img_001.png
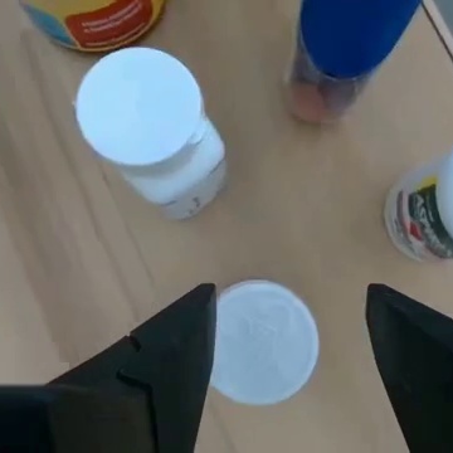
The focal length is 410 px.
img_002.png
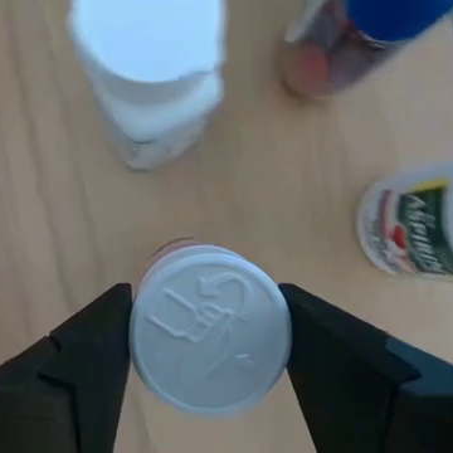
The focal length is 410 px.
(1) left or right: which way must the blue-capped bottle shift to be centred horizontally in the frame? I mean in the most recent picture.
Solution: left
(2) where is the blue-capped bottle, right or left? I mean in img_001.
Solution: right
